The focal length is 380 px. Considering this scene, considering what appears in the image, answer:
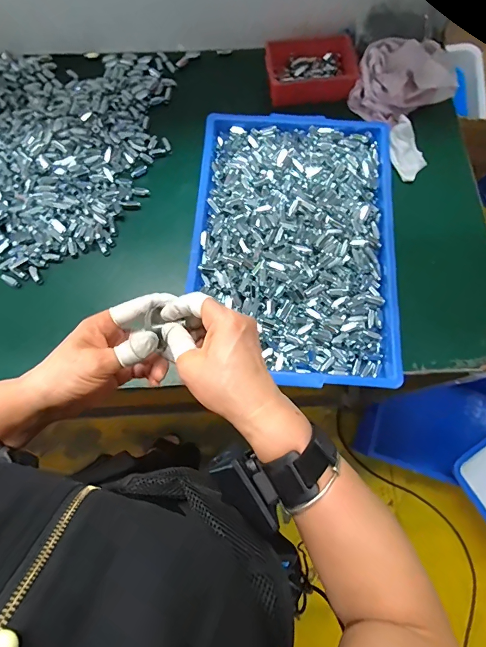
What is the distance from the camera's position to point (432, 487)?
1229 millimetres

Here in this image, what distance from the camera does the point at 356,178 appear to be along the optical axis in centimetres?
58.0

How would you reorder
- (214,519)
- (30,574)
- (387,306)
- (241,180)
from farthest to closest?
(241,180) → (387,306) → (214,519) → (30,574)

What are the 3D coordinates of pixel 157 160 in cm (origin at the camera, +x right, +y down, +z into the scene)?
(-14.3, -27.3, 62.9)

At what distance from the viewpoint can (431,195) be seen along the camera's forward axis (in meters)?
0.602

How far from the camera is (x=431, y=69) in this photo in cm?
60.9

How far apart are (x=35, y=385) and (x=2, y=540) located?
14.9 centimetres

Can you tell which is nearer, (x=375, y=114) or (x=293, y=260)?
(x=293, y=260)

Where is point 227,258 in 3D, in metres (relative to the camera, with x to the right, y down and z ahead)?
(-0.021, -0.090, 0.522)

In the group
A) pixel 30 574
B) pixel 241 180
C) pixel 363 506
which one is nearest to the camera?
pixel 30 574

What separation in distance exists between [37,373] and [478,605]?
1537 millimetres

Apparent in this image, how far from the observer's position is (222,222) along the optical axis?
0.554 meters

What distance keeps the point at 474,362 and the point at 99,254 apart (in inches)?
22.60

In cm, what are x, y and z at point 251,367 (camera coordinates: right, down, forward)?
(0.7, 3.4, 28.7)

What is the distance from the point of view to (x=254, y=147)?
60.9 centimetres

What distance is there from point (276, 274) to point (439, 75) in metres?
0.453

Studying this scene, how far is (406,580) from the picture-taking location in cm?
25.0

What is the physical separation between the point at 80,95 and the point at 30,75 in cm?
11.1

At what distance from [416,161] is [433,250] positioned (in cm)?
15.5

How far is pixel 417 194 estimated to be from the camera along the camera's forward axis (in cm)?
61.1

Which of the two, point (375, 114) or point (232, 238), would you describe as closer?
point (232, 238)

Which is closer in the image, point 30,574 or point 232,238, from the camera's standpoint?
point 30,574

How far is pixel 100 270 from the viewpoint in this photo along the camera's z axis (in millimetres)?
588
